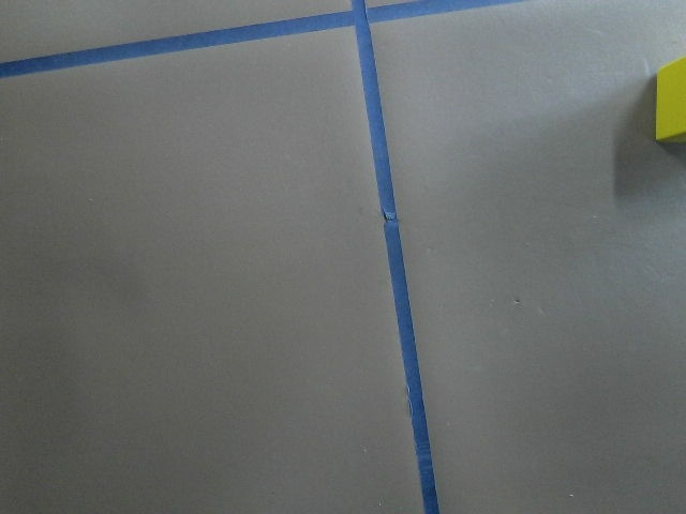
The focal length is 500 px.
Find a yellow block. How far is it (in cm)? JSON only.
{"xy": [670, 118], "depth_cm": 32.1}
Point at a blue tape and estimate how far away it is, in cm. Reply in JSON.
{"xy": [334, 20], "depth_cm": 33.1}
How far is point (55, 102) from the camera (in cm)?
33.1
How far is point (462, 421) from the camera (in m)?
0.34
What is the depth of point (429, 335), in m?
0.34
